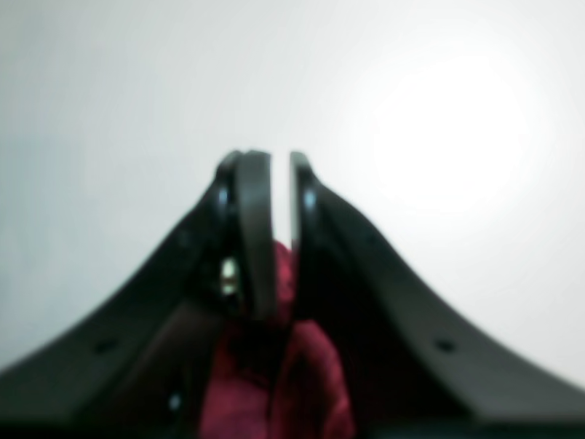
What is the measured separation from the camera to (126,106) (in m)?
0.203

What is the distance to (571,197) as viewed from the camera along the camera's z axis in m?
0.169

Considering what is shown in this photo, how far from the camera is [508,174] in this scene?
0.569ft

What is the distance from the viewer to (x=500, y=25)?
0.185 metres

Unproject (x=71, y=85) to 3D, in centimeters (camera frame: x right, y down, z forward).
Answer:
(-12.0, -7.3, 20.9)

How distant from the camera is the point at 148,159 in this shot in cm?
19.7

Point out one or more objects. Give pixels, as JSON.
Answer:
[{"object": "t-shirt", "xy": [277, 384]}]

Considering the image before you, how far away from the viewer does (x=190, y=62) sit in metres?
0.203

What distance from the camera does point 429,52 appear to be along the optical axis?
187 millimetres

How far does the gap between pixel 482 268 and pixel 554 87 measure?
8.7 centimetres

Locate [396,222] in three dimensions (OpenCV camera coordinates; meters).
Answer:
(0.045, 0.001, 0.176)

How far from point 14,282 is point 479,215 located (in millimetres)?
222

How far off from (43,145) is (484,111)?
21.9 centimetres

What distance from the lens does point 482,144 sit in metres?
0.177

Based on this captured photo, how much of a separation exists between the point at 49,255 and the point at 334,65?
16.9 cm
